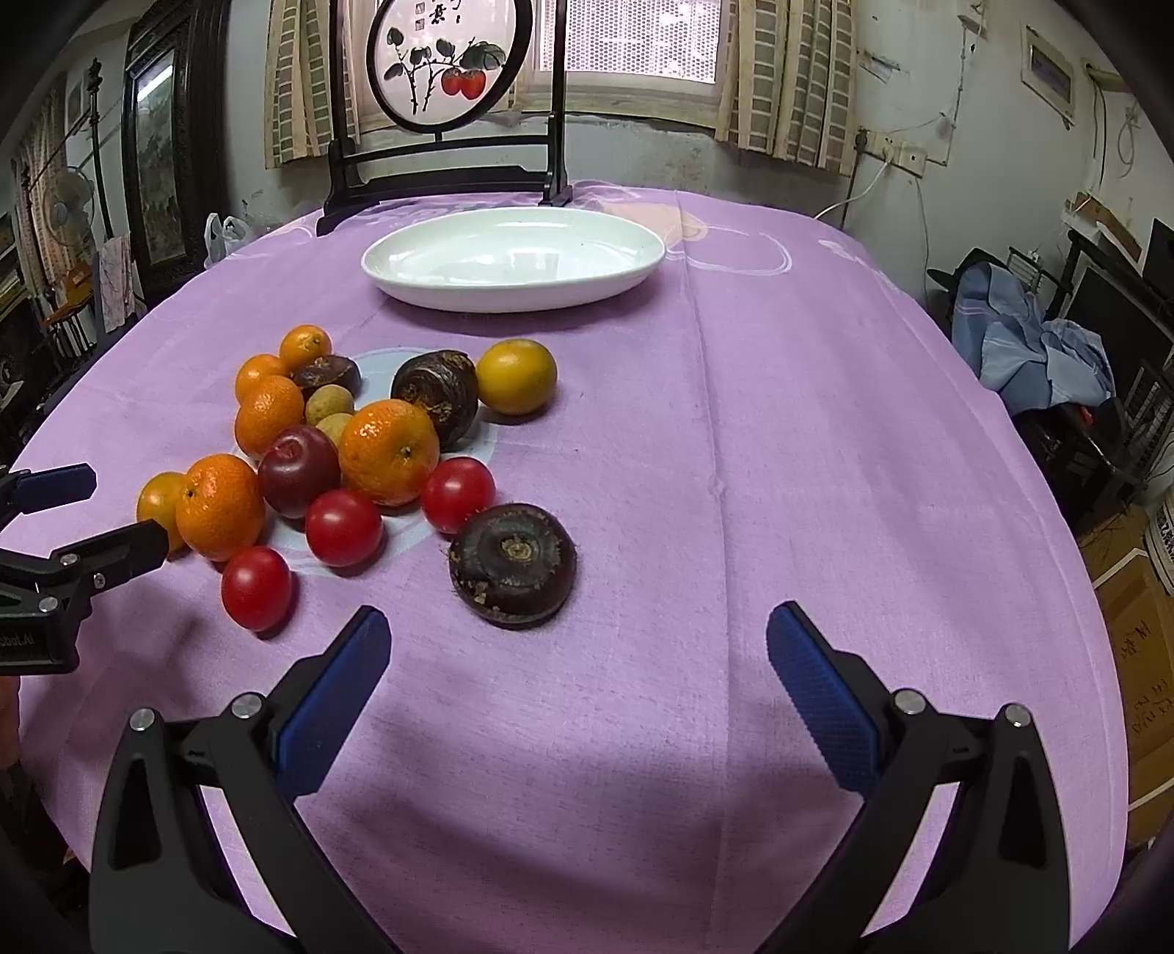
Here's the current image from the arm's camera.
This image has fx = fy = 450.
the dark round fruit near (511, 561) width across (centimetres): 4
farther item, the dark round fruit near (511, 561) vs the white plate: white plate
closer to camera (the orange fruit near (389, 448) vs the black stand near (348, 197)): orange fruit
